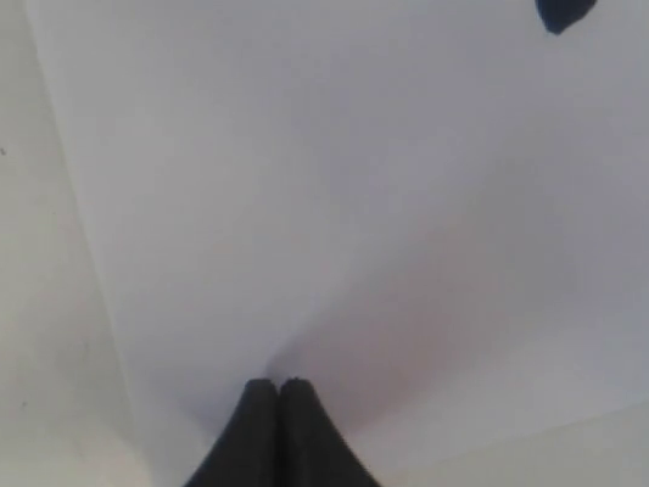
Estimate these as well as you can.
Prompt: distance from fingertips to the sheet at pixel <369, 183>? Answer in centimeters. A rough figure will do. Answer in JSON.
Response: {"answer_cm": 5}

